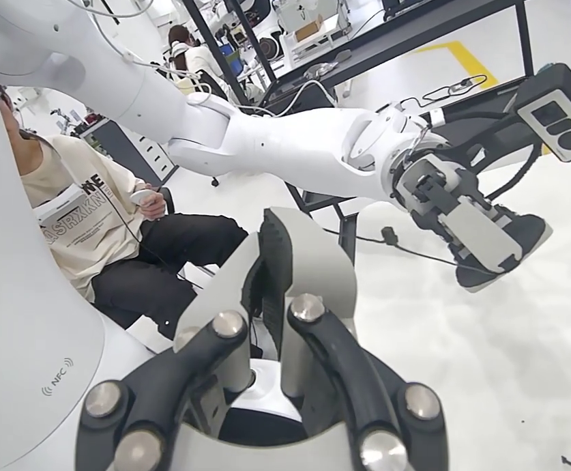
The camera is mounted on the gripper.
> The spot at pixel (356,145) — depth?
approximately 37.9 cm
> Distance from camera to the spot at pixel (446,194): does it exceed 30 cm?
no
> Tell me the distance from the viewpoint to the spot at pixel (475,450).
approximately 27.9 cm
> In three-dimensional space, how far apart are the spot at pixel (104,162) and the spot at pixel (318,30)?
approximately 176.9 cm
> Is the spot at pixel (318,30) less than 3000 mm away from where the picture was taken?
yes
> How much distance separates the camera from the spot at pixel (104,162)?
approximately 90.6 cm
